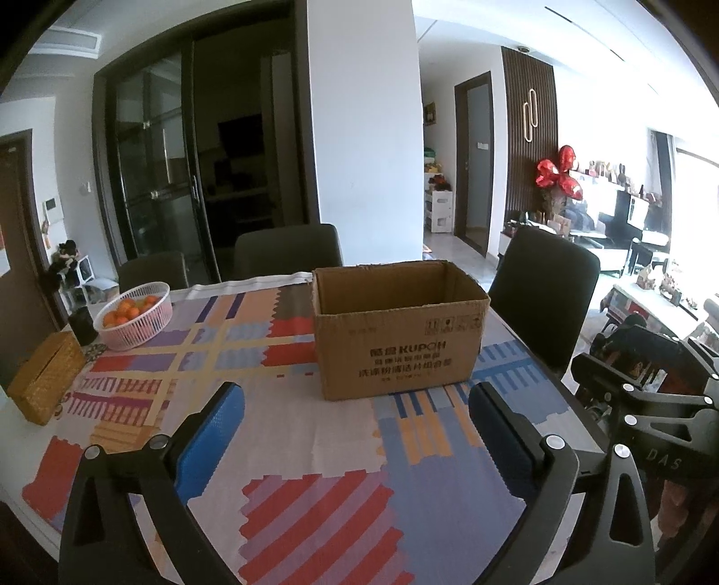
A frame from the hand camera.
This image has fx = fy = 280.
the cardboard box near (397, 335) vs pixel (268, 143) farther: Pixel (268, 143).
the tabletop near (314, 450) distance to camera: 320 mm.
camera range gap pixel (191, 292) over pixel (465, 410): 392 mm.
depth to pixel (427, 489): 262 mm.
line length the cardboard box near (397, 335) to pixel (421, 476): 180 mm.
